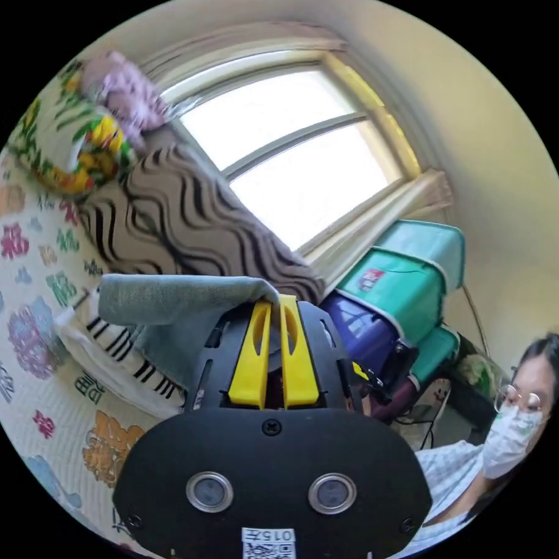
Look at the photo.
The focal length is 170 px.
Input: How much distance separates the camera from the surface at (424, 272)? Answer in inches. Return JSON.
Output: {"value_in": 21.1}
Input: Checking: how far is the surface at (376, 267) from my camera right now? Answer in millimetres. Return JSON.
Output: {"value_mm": 755}
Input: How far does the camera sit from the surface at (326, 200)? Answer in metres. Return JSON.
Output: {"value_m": 1.185}
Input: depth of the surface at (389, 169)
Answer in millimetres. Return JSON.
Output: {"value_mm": 1191}
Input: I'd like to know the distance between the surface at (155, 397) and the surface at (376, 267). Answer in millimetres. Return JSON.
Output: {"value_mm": 940}
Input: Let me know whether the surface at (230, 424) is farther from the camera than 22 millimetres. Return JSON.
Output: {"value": true}
